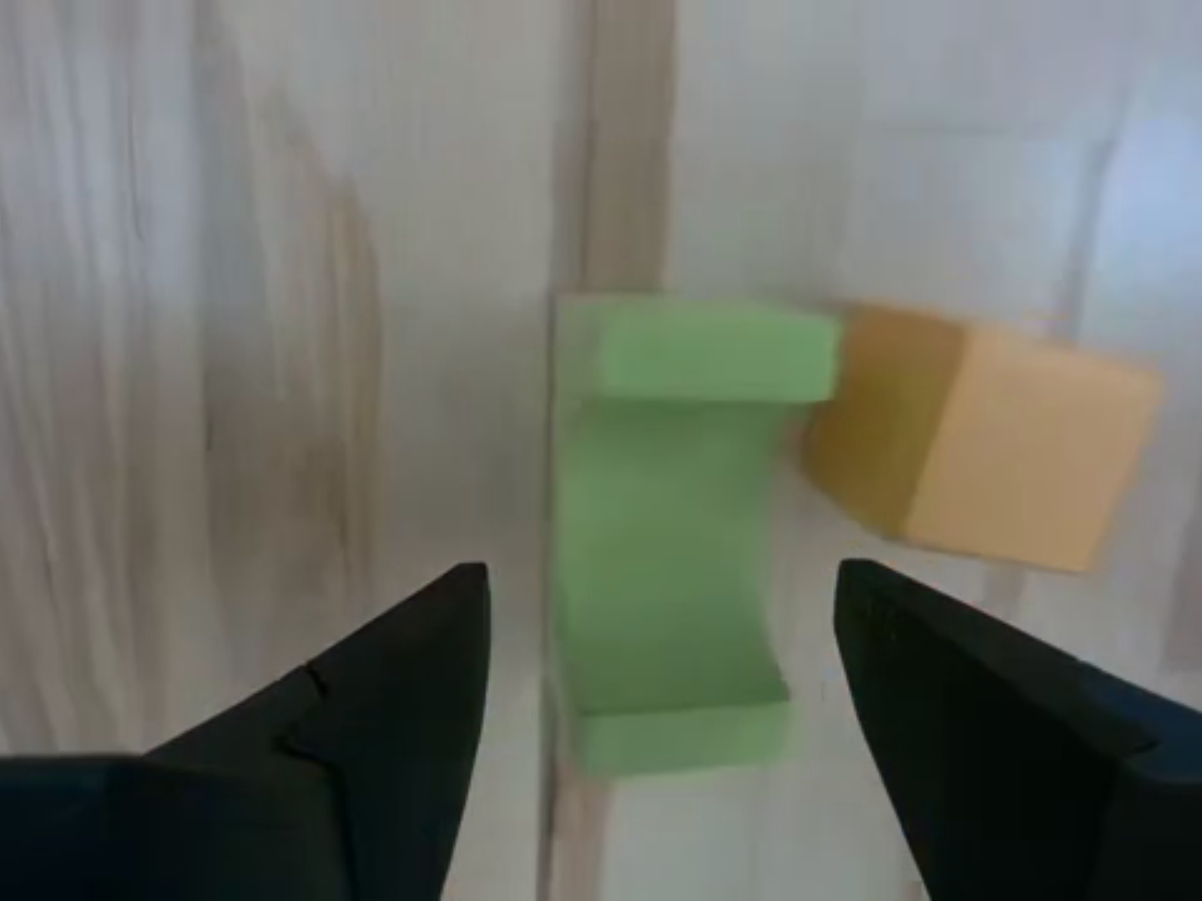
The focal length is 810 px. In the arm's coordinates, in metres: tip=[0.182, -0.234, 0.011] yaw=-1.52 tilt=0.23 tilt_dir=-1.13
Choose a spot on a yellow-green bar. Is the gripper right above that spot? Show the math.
Yellow-green bar: at (669, 564)
Spot straight below the gripper: (653, 584)
Error right in the picture ≈ 0.003 m
Error up in the picture ≈ 0.002 m
Picture right, in the arm's axes = (cos(yaw), sin(yaw)) = (cos(-1.52), sin(-1.52)) = (0.051, -0.999)
Picture up, in the arm's axes = (-sin(yaw), cos(yaw)) = (0.999, 0.051)
Move = error right · picture right + error up · picture up = 0.003 · (0.051, -0.999) + 0.002 · (0.999, 0.051) = (0.002, -0.003) m
Target = tip + move = (0.182, -0.234) + (0.002, -0.003) = (0.184, -0.237) m
Distance to move = √(0.002² + (-0.003)²) = 0.004 m
Lined up (within 0.02 m)? 0.004 < 0.02, so yes
